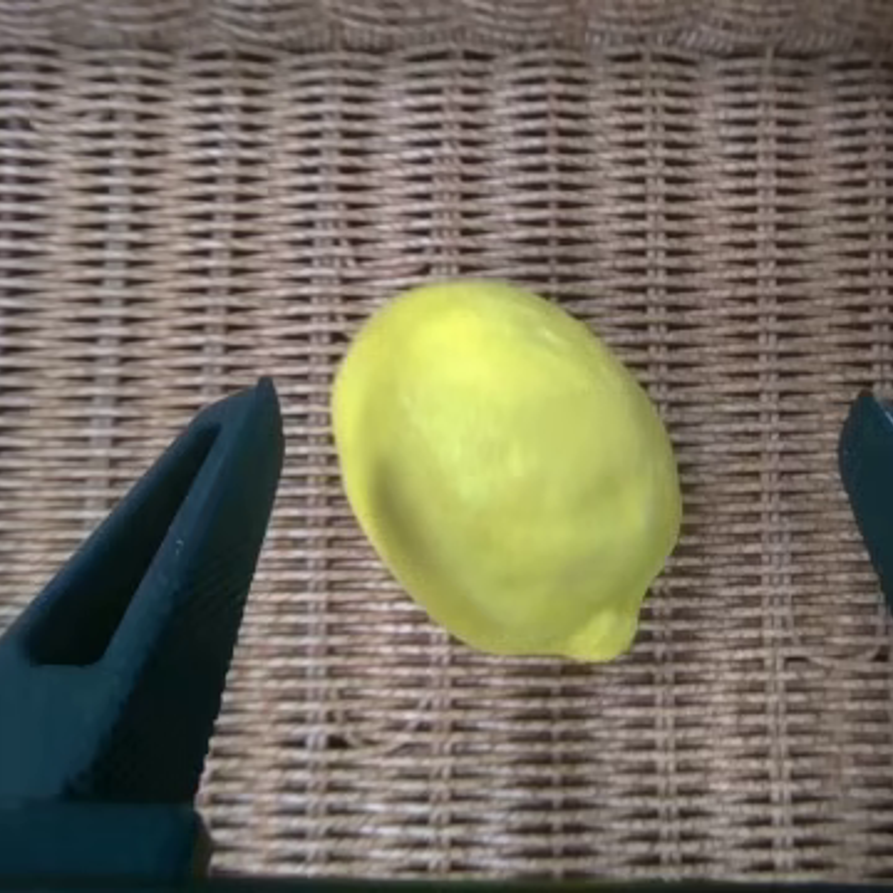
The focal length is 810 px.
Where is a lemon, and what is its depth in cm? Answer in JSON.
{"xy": [509, 467], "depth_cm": 14.3}
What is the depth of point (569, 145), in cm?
22.0
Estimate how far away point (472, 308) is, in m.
0.15
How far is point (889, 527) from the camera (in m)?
0.12
